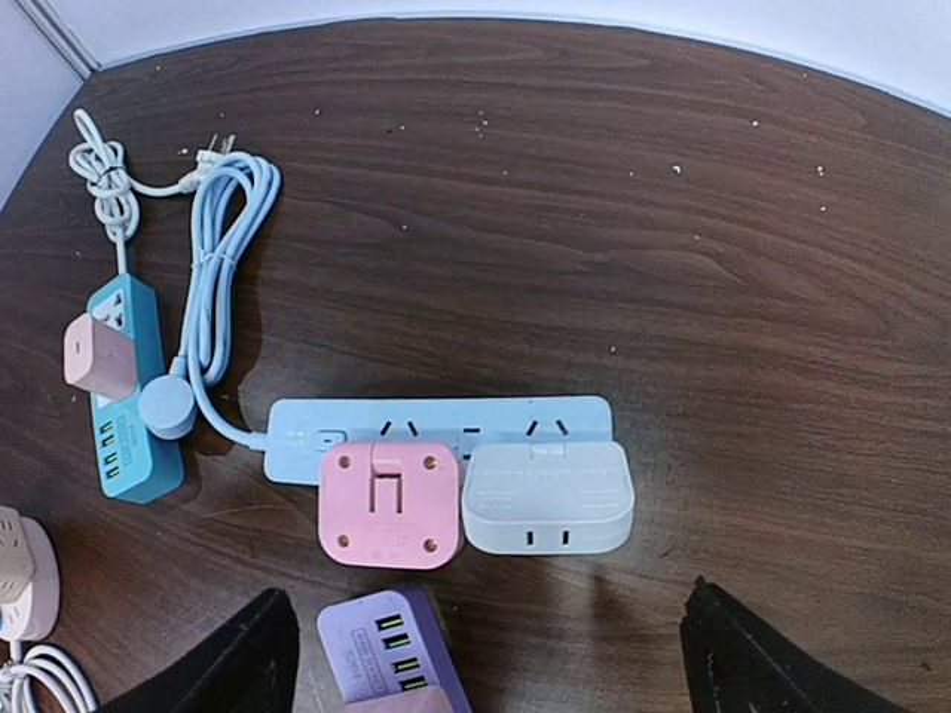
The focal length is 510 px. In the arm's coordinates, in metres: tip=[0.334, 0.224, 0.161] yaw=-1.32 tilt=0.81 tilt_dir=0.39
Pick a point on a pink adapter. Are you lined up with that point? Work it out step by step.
Pink adapter: pixel (388, 513)
Spot straight below the gripper: (535, 578)
Offset right in the picture ≈ -0.059 m
Offset up in the picture ≈ 0.031 m
Picture right, in the arm's axes = (cos(yaw), sin(yaw)) = (cos(-1.32), sin(-1.32)) = (0.248, -0.969)
Picture up, in the arm's axes = (-sin(yaw), cos(yaw)) = (0.969, 0.248)
Move = offset right · picture right + offset up · picture up = -0.059 · (0.248, -0.969) + 0.031 · (0.969, 0.248) = (0.015, 0.065) m
Target = tip + move = (0.334, 0.224) + (0.015, 0.065) = (0.349, 0.289) m
Length of the move = √(0.015² + 0.065²) = 0.067 m
Lined up (within 0.02 m)? 0.067 ≥ 0.02, so no
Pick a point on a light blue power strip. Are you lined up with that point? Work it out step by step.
Light blue power strip: pixel (140, 467)
Spot straight below the gripper: (535, 578)
Offset right in the picture ≈ -0.223 m
Offset up in the picture ≈ 0.049 m
Picture right, in the arm's axes = (cos(yaw), sin(yaw)) = (cos(-1.32), sin(-1.32)) = (0.248, -0.969)
Picture up, in the arm's axes = (-sin(yaw), cos(yaw)) = (0.969, 0.248)
Move = offset right · picture right + offset up · picture up = -0.223 · (0.248, -0.969) + 0.049 · (0.969, 0.248) = (-0.008, 0.228) m
Target = tip + move = (0.334, 0.224) + (-0.008, 0.228) = (0.326, 0.452) m
Length of the move = √((-0.008)² + 0.228²) = 0.228 m
Lined up (within 0.02 m)? 0.228 ≥ 0.02, so no
